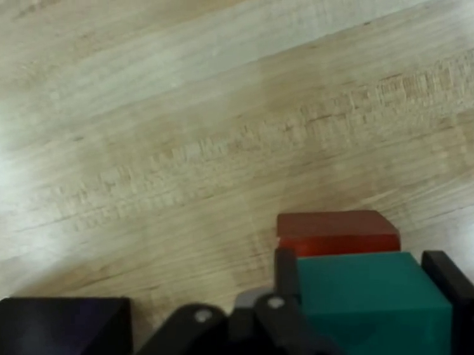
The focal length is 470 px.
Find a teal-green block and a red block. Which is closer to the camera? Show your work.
Teal-green block: pixel (375, 305), depth ≈ 13.8 cm
Red block: pixel (349, 232), depth ≈ 19.4 cm
Compare the depths: 13.8 < 19.4
Answer: teal-green block
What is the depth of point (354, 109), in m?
0.224
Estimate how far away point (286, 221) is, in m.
0.219
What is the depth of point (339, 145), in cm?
22.7
